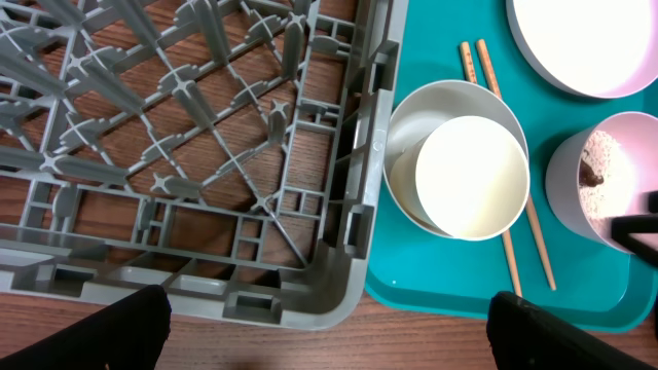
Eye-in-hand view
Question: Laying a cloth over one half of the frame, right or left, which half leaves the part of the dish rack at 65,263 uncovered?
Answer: right

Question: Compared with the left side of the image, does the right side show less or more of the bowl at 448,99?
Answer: more

